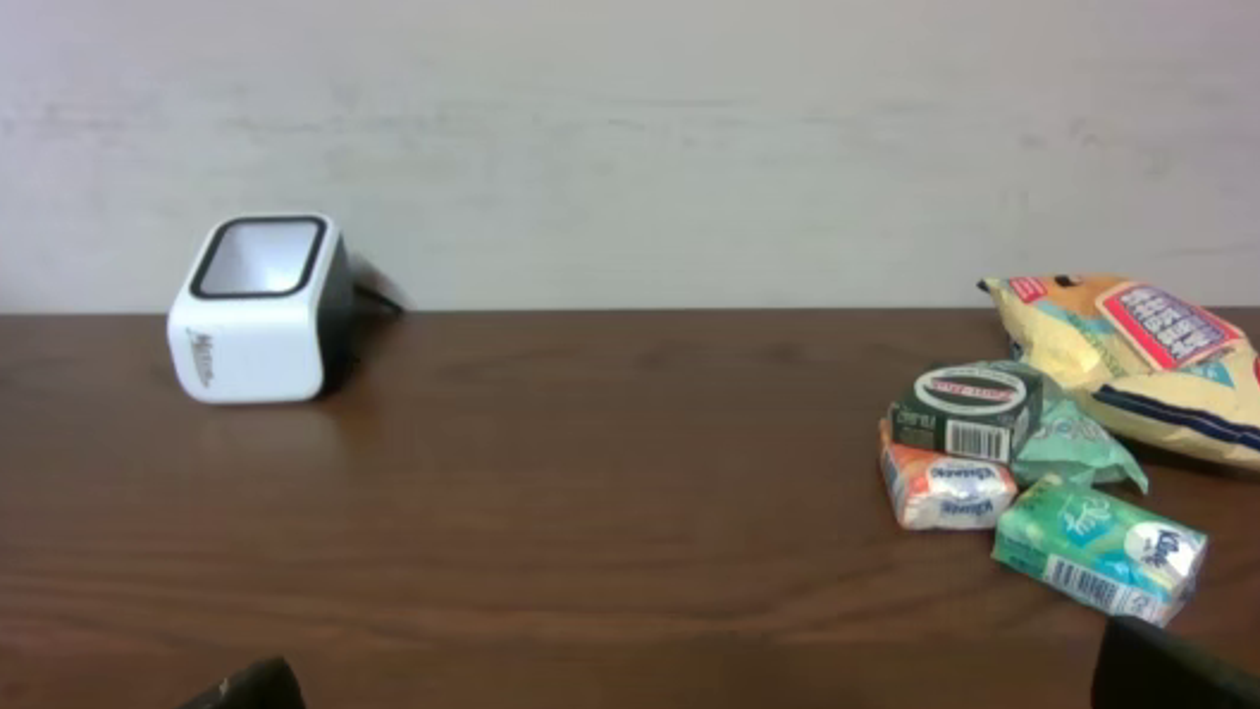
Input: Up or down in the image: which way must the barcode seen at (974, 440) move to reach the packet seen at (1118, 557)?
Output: Down.
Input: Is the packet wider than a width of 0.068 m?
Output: No.
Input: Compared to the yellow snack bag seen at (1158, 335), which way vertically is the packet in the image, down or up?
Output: Down.
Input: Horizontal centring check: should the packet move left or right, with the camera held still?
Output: Left.
